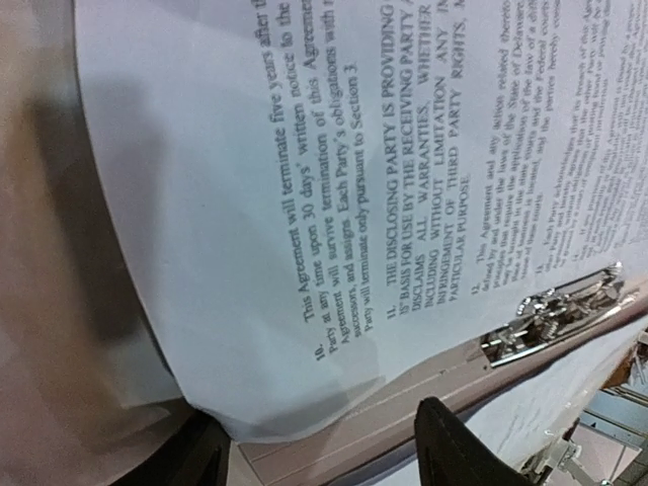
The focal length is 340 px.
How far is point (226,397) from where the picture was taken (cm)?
Estimated at 9.2 cm.
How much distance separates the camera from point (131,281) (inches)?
Estimated at 2.9 in.
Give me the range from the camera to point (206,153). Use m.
Looks like 0.069 m.
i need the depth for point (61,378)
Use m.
Around 0.065 m.
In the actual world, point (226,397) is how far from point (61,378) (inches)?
1.9 in
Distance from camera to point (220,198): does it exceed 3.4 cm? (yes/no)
Yes
